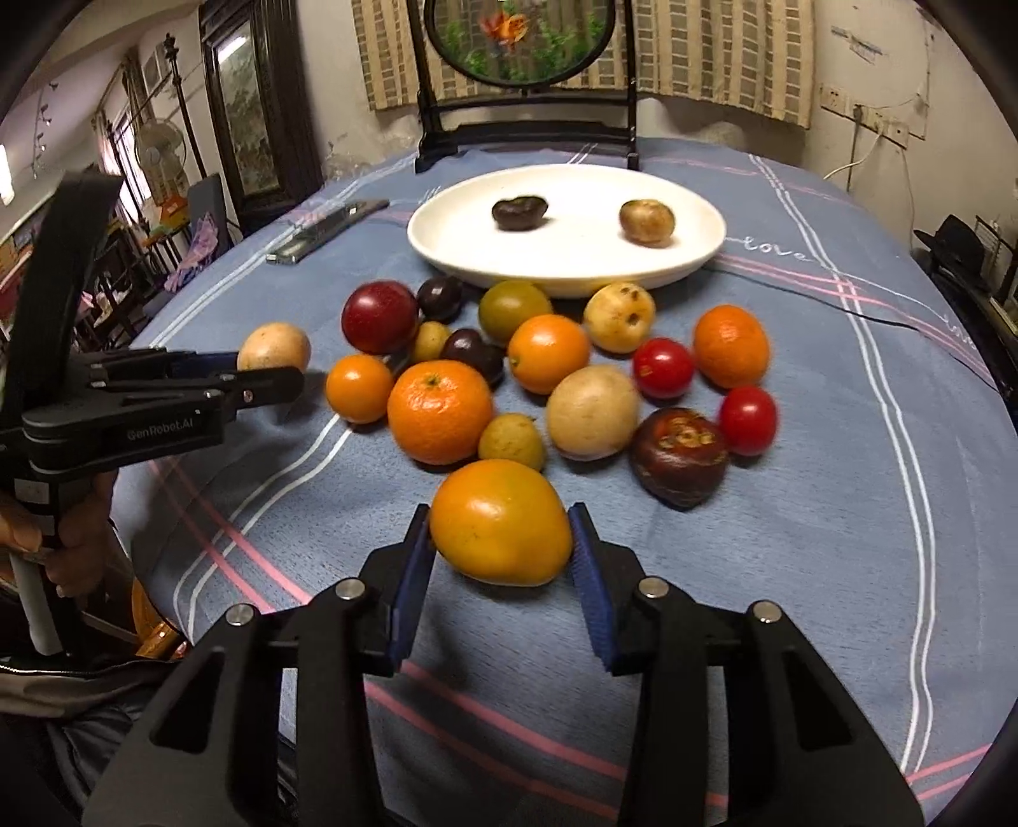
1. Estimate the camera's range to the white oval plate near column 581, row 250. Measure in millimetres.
approx. 276 mm
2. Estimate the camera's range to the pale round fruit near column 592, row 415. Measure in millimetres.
approx. 139 mm
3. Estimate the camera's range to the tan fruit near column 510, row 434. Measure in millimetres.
approx. 147 mm
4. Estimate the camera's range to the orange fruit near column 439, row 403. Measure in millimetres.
approx. 149 mm
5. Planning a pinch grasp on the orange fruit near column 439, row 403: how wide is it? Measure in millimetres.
approx. 40 mm
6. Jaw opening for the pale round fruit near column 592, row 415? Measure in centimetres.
approx. 3.8 cm
